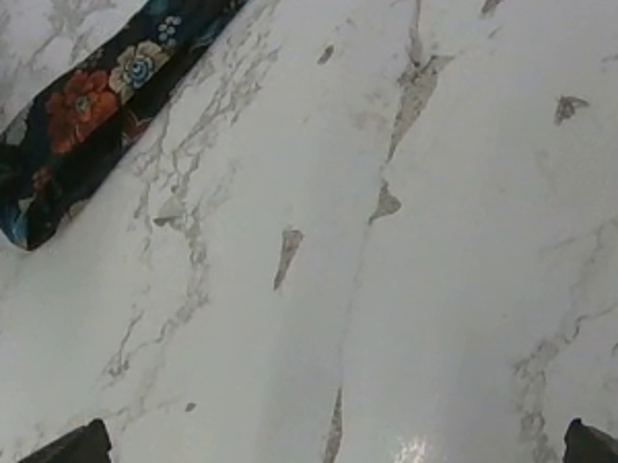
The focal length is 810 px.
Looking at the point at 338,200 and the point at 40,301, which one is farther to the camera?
the point at 40,301

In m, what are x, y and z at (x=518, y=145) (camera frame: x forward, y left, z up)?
(0.241, -0.062, 0.025)

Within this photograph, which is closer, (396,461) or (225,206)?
(396,461)

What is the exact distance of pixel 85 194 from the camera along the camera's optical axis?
1.005 feet

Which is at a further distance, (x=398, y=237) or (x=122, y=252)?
(x=122, y=252)

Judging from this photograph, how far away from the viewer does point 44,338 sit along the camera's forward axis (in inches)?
11.76

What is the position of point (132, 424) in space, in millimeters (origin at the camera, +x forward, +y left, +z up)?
(271, 60, -66)

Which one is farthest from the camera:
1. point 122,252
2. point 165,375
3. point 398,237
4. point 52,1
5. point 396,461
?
point 52,1

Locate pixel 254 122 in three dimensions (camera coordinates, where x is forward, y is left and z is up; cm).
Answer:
(28.6, 1.8, 3.7)

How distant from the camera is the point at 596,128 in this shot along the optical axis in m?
0.233

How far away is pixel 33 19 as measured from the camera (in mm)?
351

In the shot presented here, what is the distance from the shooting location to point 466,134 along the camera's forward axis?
25.0 centimetres

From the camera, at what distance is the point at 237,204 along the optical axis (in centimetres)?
27.9

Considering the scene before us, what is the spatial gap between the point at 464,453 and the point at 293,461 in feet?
0.177

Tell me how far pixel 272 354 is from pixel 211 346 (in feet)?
0.078

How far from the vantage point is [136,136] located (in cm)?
30.4

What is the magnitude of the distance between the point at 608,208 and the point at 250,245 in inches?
4.50

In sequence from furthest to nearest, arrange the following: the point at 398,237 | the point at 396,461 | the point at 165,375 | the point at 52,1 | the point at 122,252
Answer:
1. the point at 52,1
2. the point at 122,252
3. the point at 165,375
4. the point at 398,237
5. the point at 396,461

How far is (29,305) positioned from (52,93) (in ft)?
0.257

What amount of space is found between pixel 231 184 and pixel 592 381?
0.137 m

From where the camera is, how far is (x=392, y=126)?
0.262m

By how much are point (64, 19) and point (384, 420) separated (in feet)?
0.707

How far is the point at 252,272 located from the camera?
268 millimetres
